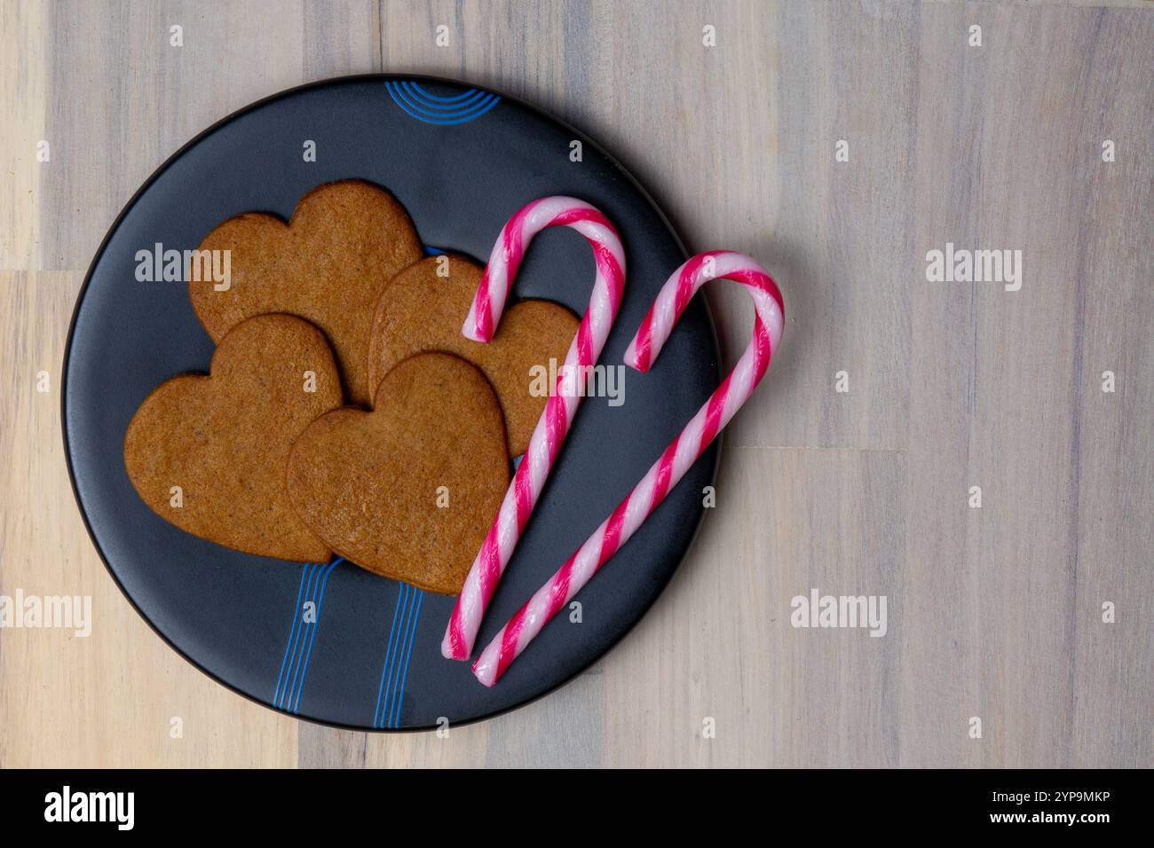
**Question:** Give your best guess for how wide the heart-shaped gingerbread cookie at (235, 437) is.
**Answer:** about 0.072 m

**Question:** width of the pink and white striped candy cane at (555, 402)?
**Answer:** about 0.042 m

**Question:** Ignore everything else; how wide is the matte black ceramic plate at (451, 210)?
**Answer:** about 0.202 m

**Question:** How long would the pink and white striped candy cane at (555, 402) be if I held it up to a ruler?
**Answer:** about 0.143 m

